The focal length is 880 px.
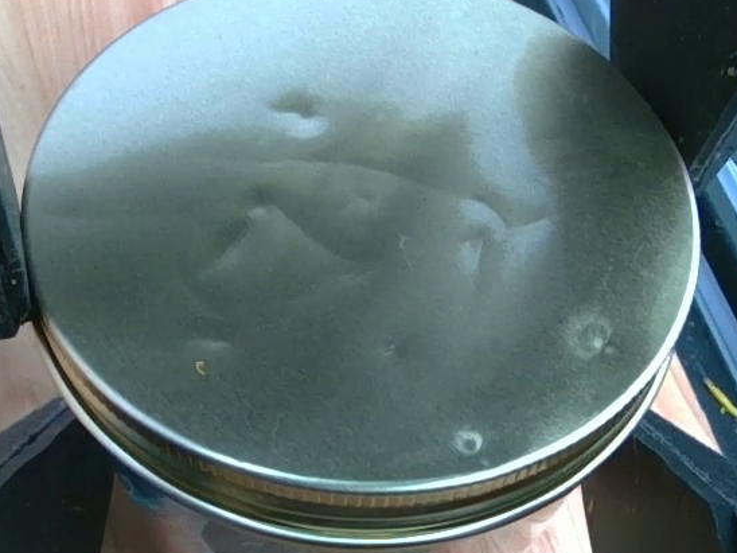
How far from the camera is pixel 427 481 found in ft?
0.279

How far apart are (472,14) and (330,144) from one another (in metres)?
0.032

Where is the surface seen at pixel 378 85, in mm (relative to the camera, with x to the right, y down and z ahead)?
(1, -25, 114)

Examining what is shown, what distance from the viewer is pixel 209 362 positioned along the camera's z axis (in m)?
0.091

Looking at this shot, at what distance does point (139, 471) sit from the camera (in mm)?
95

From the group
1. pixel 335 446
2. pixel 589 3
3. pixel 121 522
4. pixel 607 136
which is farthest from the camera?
pixel 589 3

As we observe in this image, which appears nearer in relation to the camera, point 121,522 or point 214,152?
point 214,152

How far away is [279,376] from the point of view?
0.296 ft

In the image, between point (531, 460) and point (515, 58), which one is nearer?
point (531, 460)

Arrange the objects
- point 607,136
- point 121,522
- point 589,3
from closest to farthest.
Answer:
point 607,136 → point 121,522 → point 589,3

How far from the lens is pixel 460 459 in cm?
8.6

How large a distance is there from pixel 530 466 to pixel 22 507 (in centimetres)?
6.1

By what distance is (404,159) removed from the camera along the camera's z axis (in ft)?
0.352

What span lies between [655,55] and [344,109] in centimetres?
4.3

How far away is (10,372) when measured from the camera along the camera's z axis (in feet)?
0.512

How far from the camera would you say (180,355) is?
91 mm

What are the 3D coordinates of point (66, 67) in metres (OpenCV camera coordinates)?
(-0.070, -0.048, 0.203)

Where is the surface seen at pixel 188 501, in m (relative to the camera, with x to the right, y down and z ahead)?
(-0.019, 0.024, 0.092)

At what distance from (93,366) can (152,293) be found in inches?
0.40

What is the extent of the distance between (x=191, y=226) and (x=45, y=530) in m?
0.045

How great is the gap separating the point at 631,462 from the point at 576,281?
3.5 centimetres

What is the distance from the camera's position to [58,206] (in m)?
0.100

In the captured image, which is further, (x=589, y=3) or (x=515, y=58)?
(x=589, y=3)
